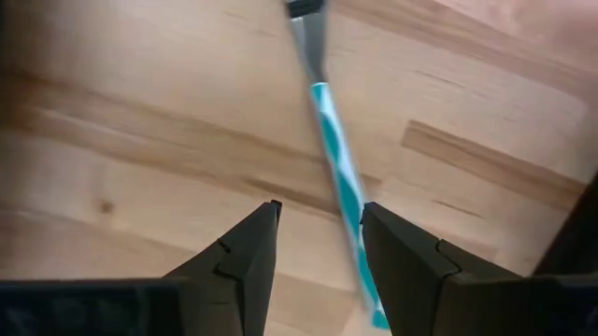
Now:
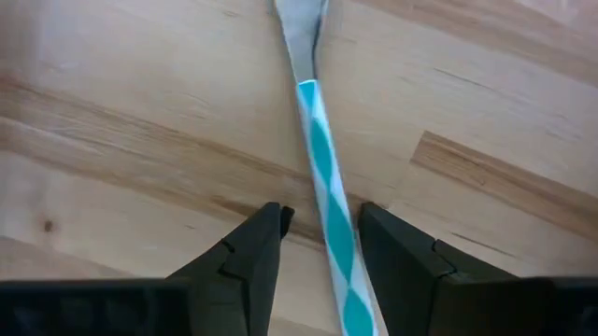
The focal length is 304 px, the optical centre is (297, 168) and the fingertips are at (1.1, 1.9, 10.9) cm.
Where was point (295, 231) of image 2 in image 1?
[313, 205]
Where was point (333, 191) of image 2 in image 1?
[343, 173]
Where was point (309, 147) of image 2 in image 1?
[323, 136]
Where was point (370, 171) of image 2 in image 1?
[369, 153]
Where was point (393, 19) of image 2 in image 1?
[384, 33]
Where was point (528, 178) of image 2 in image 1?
[490, 154]
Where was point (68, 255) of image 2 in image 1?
[124, 232]
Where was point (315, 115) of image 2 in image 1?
[324, 110]
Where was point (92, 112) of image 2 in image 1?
[145, 111]
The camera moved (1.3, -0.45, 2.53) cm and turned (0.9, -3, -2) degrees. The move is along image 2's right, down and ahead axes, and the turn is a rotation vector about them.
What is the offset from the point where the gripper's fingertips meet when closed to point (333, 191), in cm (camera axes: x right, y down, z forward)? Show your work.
Match in image 1: (343, 173)
Lens distortion: small
With the camera's turn undone = (343, 173) rotated by (-0.9, 3, 2) degrees = (359, 180)
Parallax in x = 359 − 333 = 26 px
Pixels from centre = 359 − 297 = 62 px
Depth = (focal length × move right − pixels from centre × move ahead) ÷ parallax = (304 × 1.3 − 62 × 2.53) ÷ 26 = (395.2 − 156.86) ÷ 26 = 238.34 ÷ 26 = 9.2 cm
Right of the camera = (x − centre x) × depth ÷ focal length = (333 − 297) × 9.2 ÷ 304 = 1.1 cm
Down from the camera = (y − centre y) × depth ÷ focal length = (191 − 168) × 9.2 ÷ 304 = 0.7 cm
From the fingertips = (right, down, depth) − fingertips = (1.1, 0.7, 9.2) − (1.1, 1.9, 10.9) = (0.0, -1.2, -1.7) cm
Is that point where the fingertips would close? maybe
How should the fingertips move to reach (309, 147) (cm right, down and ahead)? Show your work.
Match in image 1: (323, 136)
Lens distortion: small
With the camera's turn undone = (323, 136) rotated by (-0.9, 3, 2) degrees = (340, 142)
Parallax in x = 340 − 309 = 31 px
Pixels from centre = 340 − 297 = 43 px
Depth = (focal length × move right − pixels from centre × move ahead) ÷ parallax = (304 × 1.3 − 43 × 2.53) ÷ 31 = (395.2 − 108.79) ÷ 31 = 286.41 ÷ 31 = 9.2 cm
Right of the camera = (x − centre x) × depth ÷ focal length = (309 − 297) × 9.2 ÷ 304 = 0.4 cm
Down from the camera = (y − centre y) × depth ÷ focal length = (147 − 168) × 9.2 ÷ 304 = -0.6 cm
From the fingertips = (right, down, depth) − fingertips = (0.4, -0.6, 9.2) − (1.1, 1.9, 10.9) = (-0.7, -2.5, -1.7) cm
Is that point where the fingertips would close? no
